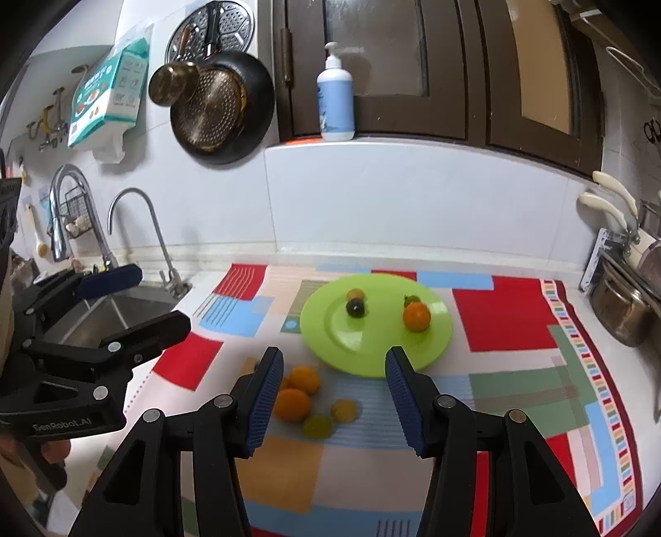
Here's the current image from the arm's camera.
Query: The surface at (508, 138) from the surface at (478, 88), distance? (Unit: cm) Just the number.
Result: 11.4
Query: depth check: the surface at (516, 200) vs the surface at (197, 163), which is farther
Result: surface at (197, 163)
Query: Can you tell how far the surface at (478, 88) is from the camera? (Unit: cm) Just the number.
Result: 31.1
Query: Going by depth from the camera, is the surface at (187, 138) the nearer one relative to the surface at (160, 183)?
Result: yes
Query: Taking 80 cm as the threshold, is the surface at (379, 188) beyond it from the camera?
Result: no
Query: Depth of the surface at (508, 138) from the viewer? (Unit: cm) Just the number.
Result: 34.9
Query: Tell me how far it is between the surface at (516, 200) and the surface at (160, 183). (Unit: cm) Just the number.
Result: 74.2
